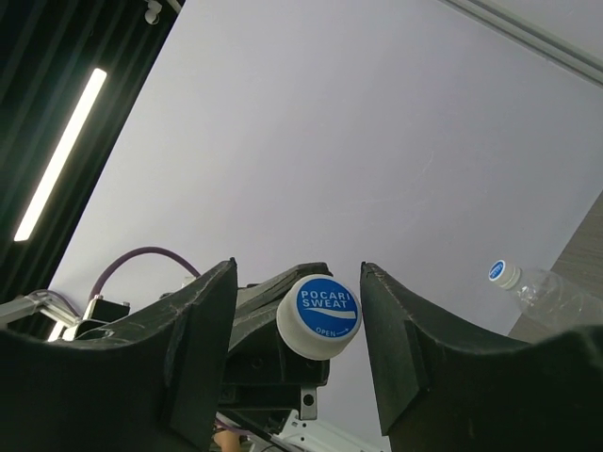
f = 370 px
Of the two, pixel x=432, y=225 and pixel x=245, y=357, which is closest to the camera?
pixel x=245, y=357
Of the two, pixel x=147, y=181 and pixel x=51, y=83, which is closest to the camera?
pixel x=147, y=181
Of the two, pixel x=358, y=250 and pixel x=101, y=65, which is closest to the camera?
pixel x=358, y=250
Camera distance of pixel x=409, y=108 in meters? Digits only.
0.774
